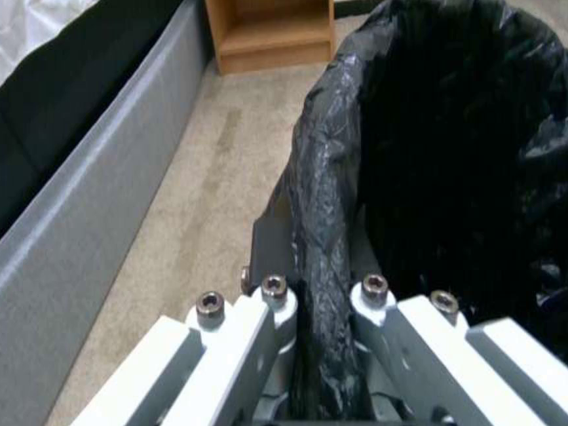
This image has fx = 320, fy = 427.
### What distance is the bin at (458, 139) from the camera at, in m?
0.191 m

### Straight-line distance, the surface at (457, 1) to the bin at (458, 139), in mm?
64 mm

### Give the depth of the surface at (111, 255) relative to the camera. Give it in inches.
23.4 in

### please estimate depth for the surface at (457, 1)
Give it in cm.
14.7 cm

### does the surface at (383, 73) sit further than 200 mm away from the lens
no

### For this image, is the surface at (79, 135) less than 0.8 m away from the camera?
yes

